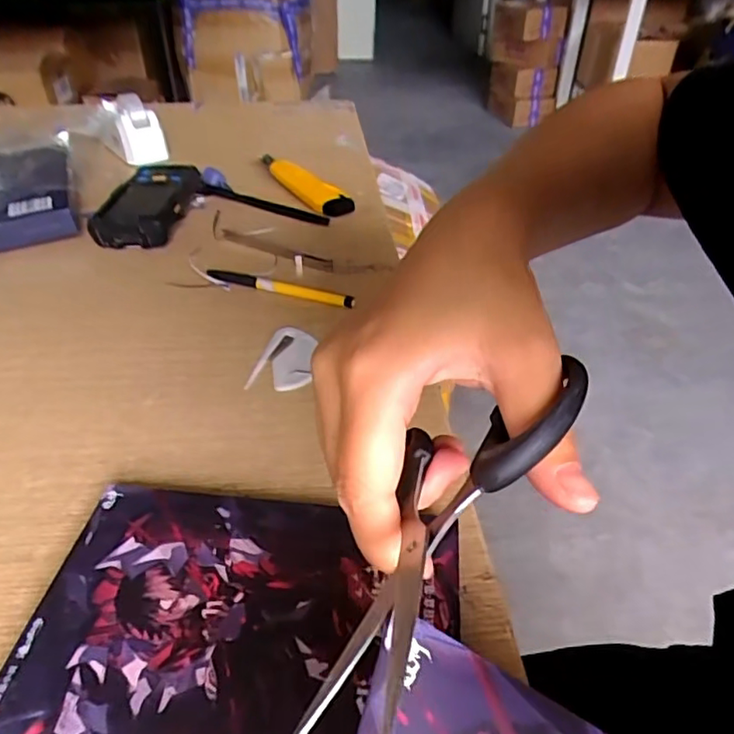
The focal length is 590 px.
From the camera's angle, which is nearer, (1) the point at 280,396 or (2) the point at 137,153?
(1) the point at 280,396

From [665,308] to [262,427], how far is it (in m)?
1.869

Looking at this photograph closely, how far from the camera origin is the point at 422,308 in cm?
18.9

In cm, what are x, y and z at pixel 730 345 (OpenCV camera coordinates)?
(109.6, -6.6, 177.5)

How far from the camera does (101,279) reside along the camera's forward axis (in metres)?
0.521

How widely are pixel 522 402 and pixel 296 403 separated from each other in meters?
0.245

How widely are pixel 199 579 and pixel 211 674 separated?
0.045m

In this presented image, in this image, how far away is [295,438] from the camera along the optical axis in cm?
37.0

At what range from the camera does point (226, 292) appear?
50.3 centimetres

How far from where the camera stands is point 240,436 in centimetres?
37.0

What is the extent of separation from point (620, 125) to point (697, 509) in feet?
4.020

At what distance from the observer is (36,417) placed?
382mm

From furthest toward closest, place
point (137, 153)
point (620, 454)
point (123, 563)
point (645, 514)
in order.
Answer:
1. point (620, 454)
2. point (645, 514)
3. point (137, 153)
4. point (123, 563)

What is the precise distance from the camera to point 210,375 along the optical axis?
420 millimetres

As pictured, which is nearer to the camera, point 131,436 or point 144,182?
point 131,436

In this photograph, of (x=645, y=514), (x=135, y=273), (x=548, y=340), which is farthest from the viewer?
(x=645, y=514)

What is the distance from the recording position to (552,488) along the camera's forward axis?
0.160 m

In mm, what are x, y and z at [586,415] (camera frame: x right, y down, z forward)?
(540, 121, 1451)

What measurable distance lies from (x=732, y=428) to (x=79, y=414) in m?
1.583

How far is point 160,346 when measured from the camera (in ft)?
1.450

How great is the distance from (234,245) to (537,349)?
44.6cm

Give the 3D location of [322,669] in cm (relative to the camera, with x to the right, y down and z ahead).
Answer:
(-1.8, 12.3, 24.0)

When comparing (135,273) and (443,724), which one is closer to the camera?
(443,724)
